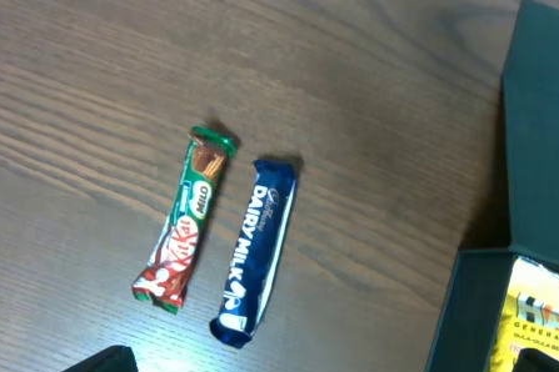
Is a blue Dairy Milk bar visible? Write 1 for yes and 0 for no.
1
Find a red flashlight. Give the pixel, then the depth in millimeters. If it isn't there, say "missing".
missing
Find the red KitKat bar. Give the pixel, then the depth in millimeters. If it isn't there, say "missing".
(x=184, y=219), 299 millimetres
